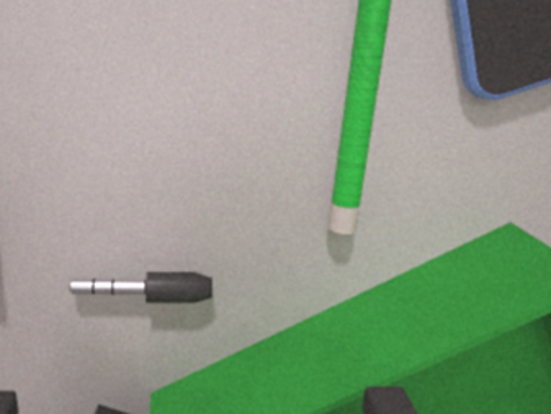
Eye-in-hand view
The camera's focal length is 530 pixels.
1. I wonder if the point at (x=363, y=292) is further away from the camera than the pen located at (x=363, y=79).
Yep.
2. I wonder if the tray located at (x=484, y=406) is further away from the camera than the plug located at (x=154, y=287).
Yep.
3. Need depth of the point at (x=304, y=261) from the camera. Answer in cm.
22 centimetres.
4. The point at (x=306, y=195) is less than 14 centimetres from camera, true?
Nope.
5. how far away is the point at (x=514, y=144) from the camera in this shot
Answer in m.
0.22 metres.
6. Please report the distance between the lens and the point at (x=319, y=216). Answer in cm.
21 centimetres.
